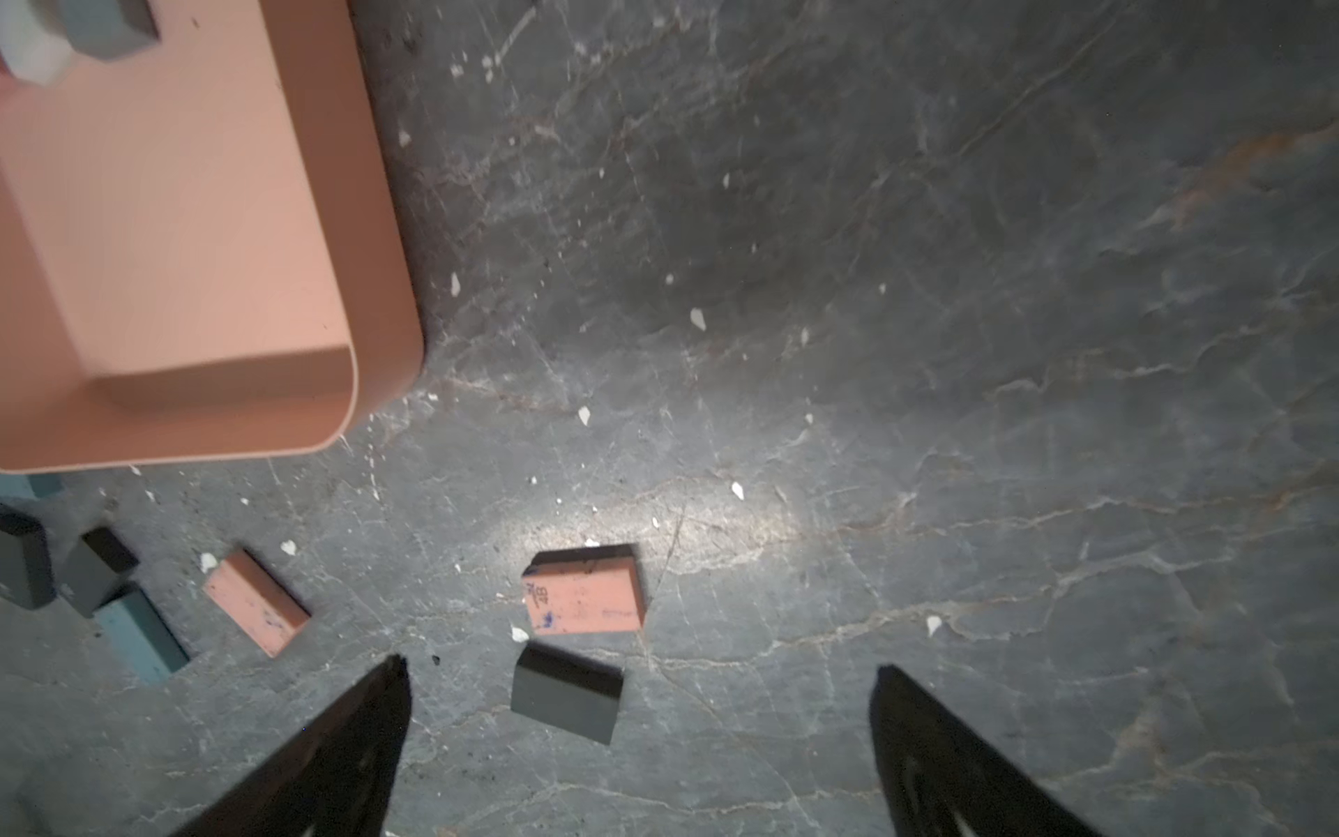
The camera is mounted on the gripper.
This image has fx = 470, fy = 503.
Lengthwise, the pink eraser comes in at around 4.7 cm.
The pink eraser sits 17.8 cm from the camera.
